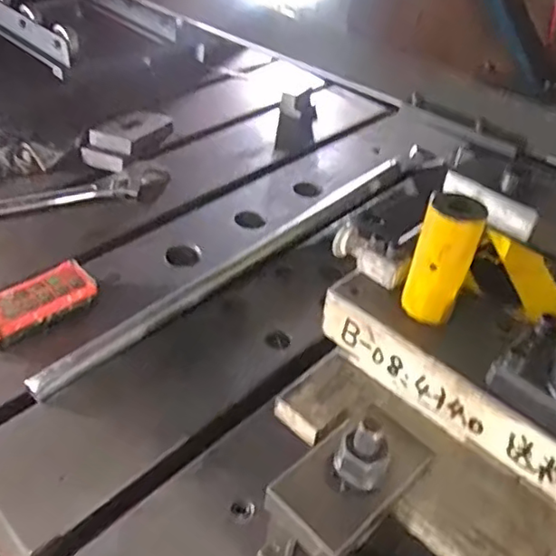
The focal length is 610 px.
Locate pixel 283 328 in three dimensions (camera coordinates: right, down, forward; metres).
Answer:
(0.008, 0.076, 0.931)

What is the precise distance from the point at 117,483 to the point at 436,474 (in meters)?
0.39

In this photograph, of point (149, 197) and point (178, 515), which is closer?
point (178, 515)

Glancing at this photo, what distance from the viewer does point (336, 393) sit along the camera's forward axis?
673 millimetres

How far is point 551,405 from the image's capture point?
499mm

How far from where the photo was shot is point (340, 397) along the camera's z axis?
670 millimetres

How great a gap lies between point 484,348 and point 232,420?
35.9 centimetres

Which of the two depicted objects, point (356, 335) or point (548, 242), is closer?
point (548, 242)

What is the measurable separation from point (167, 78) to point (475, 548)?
1.09 m

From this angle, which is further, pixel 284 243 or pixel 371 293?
pixel 284 243

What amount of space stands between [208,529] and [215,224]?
568 millimetres

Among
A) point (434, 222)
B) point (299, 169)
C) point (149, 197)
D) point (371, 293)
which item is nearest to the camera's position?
point (434, 222)

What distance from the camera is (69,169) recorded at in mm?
1277

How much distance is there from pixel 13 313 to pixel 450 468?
2.104 feet

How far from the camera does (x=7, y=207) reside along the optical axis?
3.558ft

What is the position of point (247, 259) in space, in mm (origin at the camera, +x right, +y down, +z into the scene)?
(-50, -31, 996)

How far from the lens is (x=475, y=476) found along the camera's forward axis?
0.60m

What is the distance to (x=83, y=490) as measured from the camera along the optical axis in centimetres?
73.3

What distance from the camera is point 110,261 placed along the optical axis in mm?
1021

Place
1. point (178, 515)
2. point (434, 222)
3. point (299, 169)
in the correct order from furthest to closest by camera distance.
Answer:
point (299, 169) → point (178, 515) → point (434, 222)

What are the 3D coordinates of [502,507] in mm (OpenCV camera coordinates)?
(211, 216, 585)

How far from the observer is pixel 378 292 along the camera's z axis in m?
0.62

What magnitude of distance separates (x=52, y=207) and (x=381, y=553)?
2.692 feet
